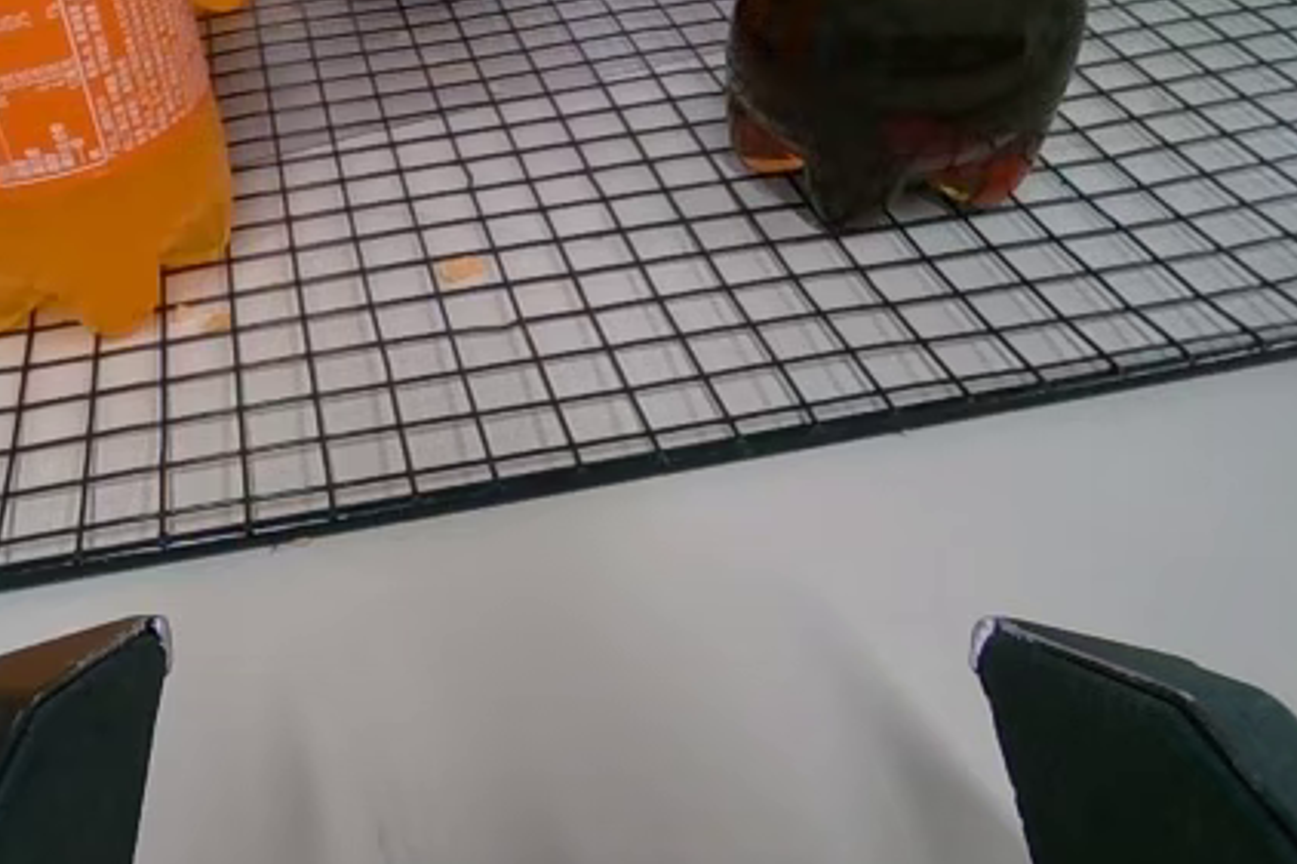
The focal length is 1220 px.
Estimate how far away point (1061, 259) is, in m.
0.223
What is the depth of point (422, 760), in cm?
15.5
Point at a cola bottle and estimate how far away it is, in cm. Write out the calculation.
Pixel: (911, 10)
Edge pixels: (733, 43), (1077, 43)
Size in the image = 1077 - 733 = 344 px
Actual size ≈ 6.2 cm
Depth = focal length * actual size / size in the image = 1220 * 6.2 / 344 = 22.0 cm
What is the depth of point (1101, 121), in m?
0.259
